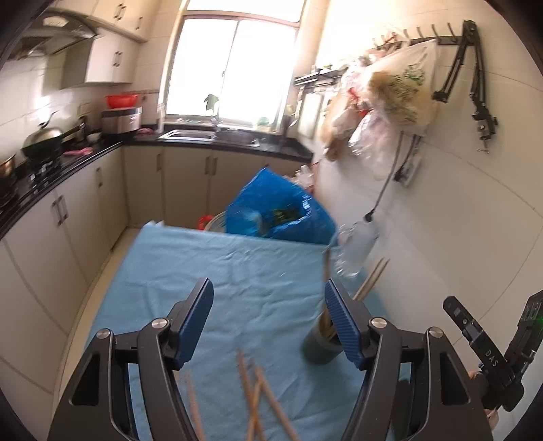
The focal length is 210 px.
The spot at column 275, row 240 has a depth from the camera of 65.8 cm.
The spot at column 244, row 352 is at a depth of 33.6 cm.
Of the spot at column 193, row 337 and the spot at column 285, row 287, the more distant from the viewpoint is the spot at column 285, row 287.
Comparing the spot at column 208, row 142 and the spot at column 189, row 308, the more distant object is the spot at column 208, row 142.
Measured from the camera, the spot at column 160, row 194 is 145.7 cm away.
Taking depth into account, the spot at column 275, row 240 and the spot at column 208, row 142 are 101.7 cm apart.
